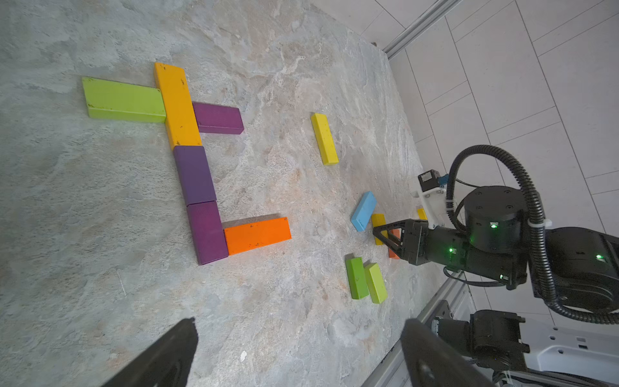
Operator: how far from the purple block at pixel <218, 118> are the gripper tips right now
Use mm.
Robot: roughly 240 millimetres
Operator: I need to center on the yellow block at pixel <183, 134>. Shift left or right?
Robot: Left.
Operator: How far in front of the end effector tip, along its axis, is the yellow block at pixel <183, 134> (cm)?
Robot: About 17.2 centimetres along the axis.
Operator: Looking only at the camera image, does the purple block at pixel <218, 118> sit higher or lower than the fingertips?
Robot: The purple block at pixel <218, 118> is higher in the camera image.
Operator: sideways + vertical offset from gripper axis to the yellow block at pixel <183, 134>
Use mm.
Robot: It's 123 millimetres left and 45 millimetres up.
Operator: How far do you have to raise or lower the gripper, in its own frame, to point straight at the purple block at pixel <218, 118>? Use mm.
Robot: You'd move 56 millimetres up.
